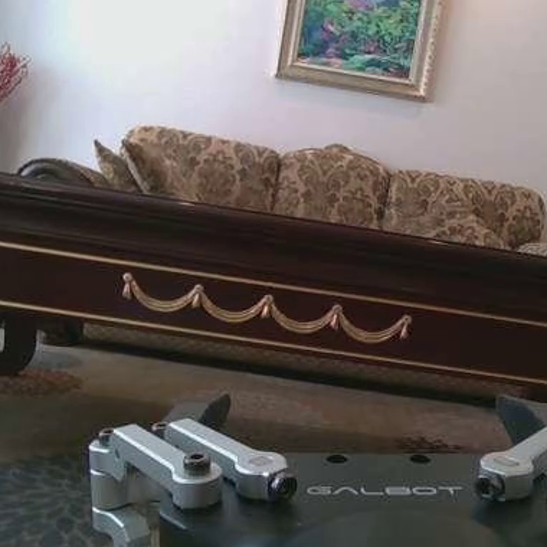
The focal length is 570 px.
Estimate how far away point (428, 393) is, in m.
2.081
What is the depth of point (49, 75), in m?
2.884
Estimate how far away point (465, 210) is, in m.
2.547
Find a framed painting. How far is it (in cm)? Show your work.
Position in the image: (360, 23)
Edge pixels: (284, 14), (436, 39)
Apparent size = √((436 − 284)² + (39 − 14)²) = 154 px
Physical size ≈ 79.8 cm
Distance = focal length × physical size ÷ apparent size = 570 × 79.8 ÷ 154 = 295.4 cm
